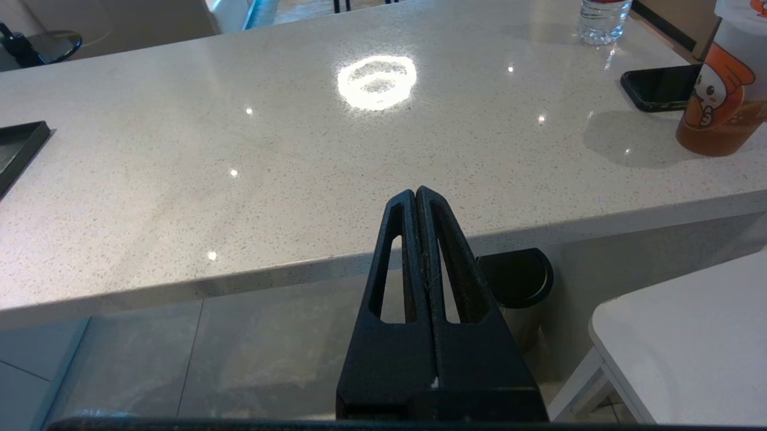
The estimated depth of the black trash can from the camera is 0.918 m.
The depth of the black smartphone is 0.463 m.
